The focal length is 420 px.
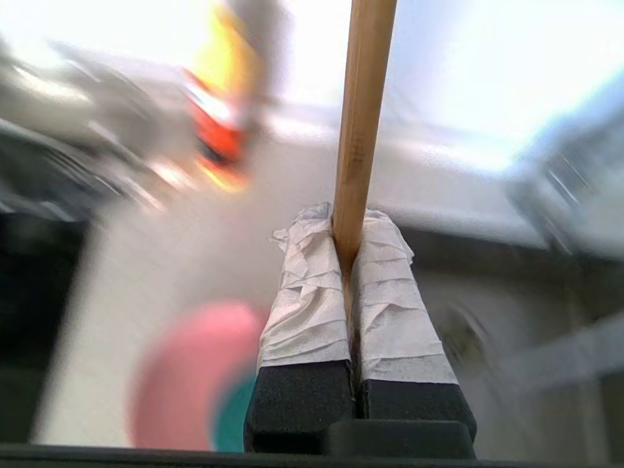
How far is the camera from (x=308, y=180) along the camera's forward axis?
23.08 inches

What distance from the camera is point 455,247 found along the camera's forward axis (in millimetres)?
654

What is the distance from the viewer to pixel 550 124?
0.55m

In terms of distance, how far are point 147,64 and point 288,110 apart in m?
0.19

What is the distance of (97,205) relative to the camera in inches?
20.95

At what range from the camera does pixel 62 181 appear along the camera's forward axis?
0.54 metres

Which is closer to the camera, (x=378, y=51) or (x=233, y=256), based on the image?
(x=378, y=51)

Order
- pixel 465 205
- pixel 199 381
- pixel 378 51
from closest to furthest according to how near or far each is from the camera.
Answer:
pixel 378 51
pixel 199 381
pixel 465 205

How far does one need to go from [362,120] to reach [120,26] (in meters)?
0.50

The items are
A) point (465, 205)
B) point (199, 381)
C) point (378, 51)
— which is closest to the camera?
point (378, 51)

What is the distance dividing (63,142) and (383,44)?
0.57m

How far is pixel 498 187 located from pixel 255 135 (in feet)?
1.19

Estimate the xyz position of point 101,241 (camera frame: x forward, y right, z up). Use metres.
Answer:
(0.516, -0.262, -0.009)

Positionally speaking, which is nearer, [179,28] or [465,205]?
[179,28]

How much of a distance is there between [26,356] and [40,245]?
0.13 m

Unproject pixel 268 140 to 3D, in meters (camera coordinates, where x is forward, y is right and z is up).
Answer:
(0.603, -0.061, 0.135)

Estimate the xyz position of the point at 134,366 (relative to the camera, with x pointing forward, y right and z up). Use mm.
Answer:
(461, -197, -148)

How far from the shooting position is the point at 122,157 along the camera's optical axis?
1.733ft

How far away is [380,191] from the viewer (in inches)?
23.48

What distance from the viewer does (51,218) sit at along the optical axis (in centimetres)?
51.9

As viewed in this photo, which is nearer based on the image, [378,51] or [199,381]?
[378,51]

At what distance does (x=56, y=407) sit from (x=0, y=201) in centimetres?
27.4

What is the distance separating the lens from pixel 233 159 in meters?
0.53
